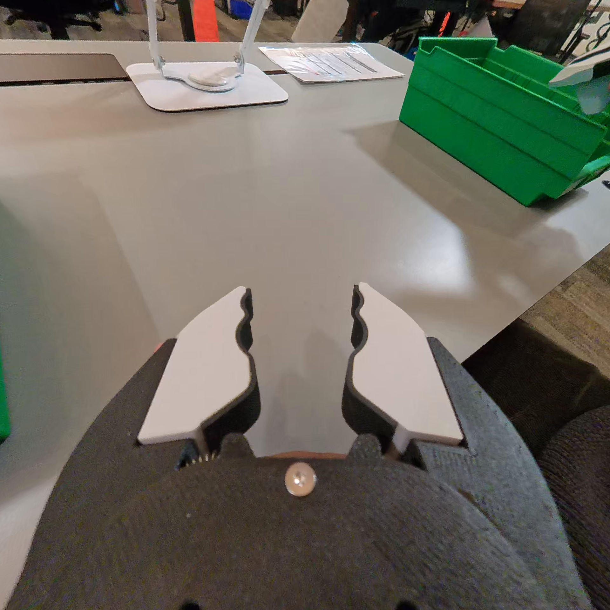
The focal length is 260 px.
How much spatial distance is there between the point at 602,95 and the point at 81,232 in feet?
1.929

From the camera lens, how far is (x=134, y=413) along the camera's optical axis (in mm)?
66

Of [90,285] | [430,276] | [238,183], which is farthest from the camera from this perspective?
[238,183]

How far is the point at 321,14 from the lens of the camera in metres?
2.030

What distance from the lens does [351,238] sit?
275 mm

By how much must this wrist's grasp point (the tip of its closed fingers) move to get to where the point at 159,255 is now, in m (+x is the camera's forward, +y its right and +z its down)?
(0.083, -0.127, -0.034)

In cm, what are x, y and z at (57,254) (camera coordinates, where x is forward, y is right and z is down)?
(21.3, -20.6, -4.2)

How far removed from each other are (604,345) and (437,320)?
62.52 inches

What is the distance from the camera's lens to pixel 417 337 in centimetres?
9.0

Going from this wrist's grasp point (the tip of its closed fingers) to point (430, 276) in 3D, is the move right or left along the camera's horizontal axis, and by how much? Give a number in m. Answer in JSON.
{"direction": "right", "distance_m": 0.130}

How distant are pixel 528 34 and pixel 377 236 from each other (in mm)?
3624

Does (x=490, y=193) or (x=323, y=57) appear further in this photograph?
(x=323, y=57)

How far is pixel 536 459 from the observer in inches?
8.41

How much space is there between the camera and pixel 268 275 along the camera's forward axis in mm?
233

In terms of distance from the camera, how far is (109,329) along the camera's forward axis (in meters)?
0.185

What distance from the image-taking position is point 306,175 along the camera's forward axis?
1.076 feet

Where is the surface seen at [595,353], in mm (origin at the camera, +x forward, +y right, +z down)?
(1149, 1306, 217)

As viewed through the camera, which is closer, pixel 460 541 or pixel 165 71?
pixel 460 541

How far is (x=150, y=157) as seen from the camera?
11.83 inches

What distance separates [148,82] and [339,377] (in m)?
0.518

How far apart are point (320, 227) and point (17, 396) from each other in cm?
26.7

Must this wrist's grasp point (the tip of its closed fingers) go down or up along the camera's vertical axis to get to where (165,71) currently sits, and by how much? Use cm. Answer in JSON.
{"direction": "up", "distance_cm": 36.4}

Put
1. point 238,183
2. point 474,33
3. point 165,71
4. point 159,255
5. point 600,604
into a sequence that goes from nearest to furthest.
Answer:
point 600,604 < point 159,255 < point 238,183 < point 165,71 < point 474,33

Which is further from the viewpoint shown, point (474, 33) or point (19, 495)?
point (474, 33)

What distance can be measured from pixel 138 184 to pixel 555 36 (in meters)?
3.792

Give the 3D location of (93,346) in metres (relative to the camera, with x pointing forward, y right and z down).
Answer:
(0.177, -0.146, 0.029)

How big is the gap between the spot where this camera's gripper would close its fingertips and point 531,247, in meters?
0.328
